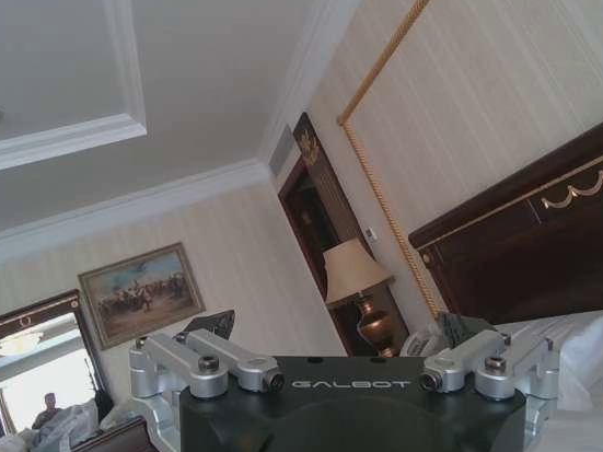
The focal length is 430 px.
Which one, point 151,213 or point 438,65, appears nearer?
point 438,65

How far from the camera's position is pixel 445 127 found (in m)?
1.798

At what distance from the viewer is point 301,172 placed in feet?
10.981

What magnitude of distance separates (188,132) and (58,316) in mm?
1667

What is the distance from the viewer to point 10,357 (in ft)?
10.024

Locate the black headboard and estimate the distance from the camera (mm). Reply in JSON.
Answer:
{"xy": [551, 240], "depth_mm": 1447}

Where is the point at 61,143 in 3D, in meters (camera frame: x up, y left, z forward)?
(0.498, 1.447, 2.616)

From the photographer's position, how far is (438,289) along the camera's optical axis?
2109 mm

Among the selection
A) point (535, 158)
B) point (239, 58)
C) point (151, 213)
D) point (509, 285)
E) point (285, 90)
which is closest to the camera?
point (535, 158)

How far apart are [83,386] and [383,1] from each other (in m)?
3.154

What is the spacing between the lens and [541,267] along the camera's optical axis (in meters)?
1.524

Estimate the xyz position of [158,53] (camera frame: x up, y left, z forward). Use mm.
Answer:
(878, 725, 2175)

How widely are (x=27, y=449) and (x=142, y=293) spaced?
1202mm

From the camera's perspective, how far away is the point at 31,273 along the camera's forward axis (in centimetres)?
328.8

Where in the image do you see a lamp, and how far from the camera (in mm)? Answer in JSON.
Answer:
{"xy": [356, 285], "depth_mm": 2375}

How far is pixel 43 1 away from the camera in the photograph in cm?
175.3

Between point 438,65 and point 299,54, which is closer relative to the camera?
point 438,65

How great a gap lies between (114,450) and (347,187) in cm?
219.1

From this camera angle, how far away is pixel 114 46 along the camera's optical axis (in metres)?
2.146
